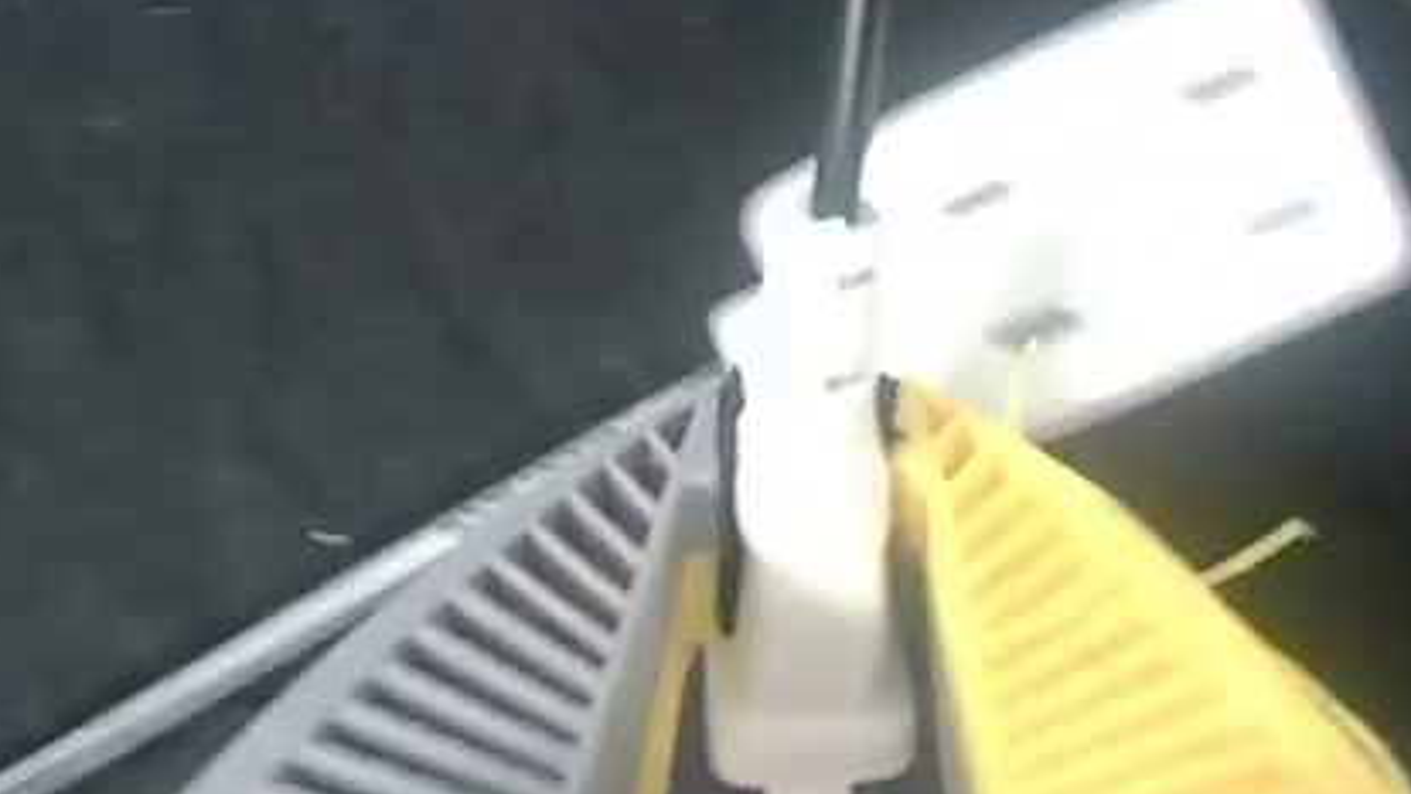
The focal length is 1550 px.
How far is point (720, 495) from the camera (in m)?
0.117
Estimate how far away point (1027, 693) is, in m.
0.096
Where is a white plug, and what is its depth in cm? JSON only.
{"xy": [806, 686], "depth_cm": 12.0}
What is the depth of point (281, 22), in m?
0.155
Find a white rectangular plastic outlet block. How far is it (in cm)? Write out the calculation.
Position in the image: (1146, 199)
Opposite edges: (1037, 43), (1185, 380)
Apparent size = √((1185 − 1037)² + (380 − 43)²) = 368 px
Real size ≈ 3.5 cm
Distance from the camera = focal length × real size / apparent size = 1550 × 3.5 / 368 = 14.7 cm
